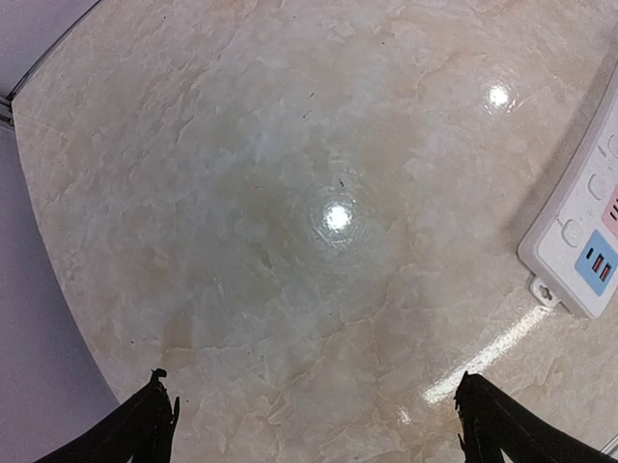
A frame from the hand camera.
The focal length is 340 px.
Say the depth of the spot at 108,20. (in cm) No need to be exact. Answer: The depth is 29 cm.
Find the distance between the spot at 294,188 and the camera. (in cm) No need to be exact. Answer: That's 24 cm.
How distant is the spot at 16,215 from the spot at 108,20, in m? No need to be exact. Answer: approx 0.25 m
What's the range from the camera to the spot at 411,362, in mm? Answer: Maybe 218 mm.
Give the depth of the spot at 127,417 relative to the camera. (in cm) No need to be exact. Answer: That's 7 cm.
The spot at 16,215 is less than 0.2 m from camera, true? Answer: Nope.
